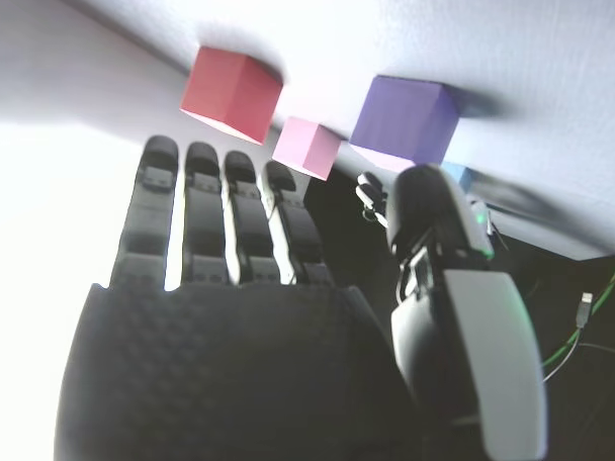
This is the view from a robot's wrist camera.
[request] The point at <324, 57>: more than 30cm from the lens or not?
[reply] No.
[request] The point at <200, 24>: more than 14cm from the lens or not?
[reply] Yes.
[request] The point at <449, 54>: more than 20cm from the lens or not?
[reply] No.
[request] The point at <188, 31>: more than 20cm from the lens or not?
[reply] Yes.
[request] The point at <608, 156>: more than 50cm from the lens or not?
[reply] No.
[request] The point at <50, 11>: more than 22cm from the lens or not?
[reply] Yes.
